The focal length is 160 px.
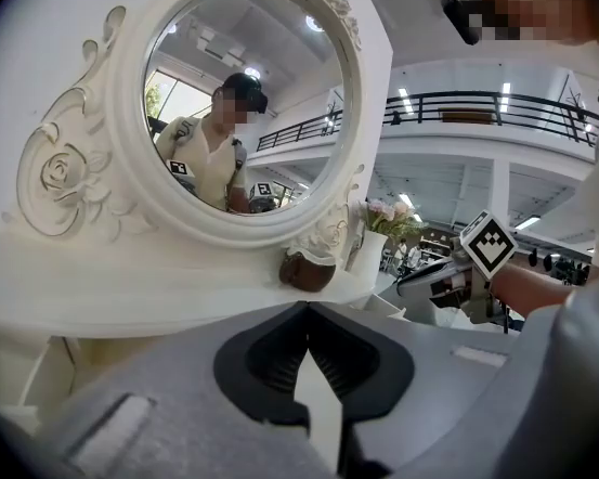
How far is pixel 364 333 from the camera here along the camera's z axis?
6.9cm

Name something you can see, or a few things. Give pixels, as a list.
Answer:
- oval mirror (247, 89)

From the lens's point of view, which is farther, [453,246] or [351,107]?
[351,107]

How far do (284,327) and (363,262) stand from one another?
18.48 inches

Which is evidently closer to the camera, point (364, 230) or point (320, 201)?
point (320, 201)

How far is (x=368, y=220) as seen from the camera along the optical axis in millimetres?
479

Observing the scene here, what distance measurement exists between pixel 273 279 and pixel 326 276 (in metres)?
0.098

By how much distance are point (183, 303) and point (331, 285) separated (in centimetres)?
28.9

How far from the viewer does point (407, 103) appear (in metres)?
2.010

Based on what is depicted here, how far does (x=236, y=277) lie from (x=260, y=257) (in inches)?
2.38

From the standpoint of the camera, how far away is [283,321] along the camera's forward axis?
0.083 m

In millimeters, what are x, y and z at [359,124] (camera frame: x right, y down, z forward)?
(162, -311, 363)

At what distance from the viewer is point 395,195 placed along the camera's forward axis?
3737 mm

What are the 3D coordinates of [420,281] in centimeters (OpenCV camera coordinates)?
(18.9, 6.9, 22.0)

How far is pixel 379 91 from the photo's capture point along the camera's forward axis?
45.0 cm

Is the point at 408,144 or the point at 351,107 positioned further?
the point at 408,144

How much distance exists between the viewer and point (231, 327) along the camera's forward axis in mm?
76

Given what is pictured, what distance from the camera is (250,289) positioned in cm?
24.1
